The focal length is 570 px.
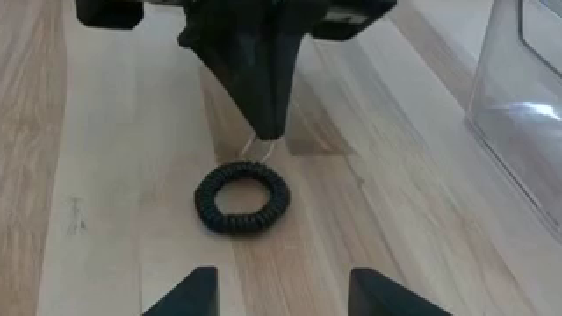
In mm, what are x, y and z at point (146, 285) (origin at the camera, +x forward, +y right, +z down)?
(243, -59, 55)

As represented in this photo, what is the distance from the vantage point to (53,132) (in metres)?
0.324

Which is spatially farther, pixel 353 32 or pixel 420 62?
pixel 420 62

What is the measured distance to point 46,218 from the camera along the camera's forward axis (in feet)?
0.879

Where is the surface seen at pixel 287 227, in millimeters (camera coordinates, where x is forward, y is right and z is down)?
(283, 2, 35)

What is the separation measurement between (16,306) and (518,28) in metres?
0.283

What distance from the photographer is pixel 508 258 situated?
285 millimetres

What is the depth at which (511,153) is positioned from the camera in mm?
348

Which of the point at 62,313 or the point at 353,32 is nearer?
the point at 62,313

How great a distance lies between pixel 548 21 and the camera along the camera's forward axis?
29.3 centimetres

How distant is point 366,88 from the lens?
40.5 cm

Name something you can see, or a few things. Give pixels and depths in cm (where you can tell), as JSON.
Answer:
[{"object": "coil", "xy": [244, 201], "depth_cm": 29.5}, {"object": "thin wire ring", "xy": [266, 146]}]

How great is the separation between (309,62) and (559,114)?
0.182 m

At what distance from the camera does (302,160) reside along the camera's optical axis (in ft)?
1.083

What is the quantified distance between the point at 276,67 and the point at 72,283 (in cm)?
15.5

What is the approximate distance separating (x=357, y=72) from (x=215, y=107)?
116mm

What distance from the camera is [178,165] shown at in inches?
12.28

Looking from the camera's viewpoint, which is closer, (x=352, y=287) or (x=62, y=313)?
(x=352, y=287)
